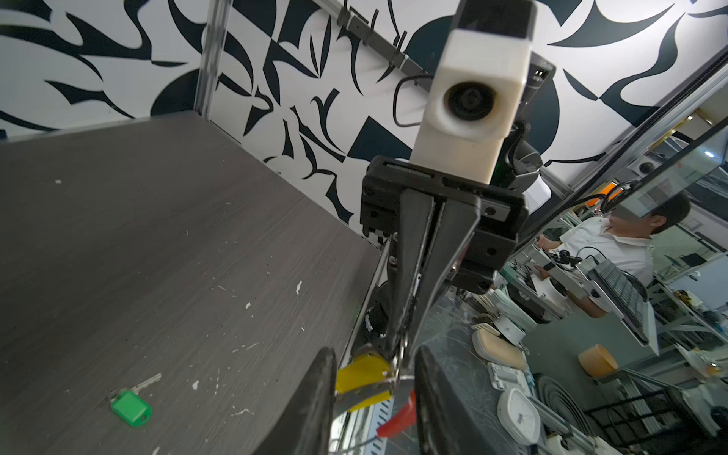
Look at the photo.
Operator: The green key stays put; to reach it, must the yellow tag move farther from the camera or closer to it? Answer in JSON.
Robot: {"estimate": "farther"}
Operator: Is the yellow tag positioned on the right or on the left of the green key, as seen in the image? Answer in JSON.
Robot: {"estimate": "right"}
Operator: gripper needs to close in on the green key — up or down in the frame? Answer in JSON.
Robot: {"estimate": "down"}
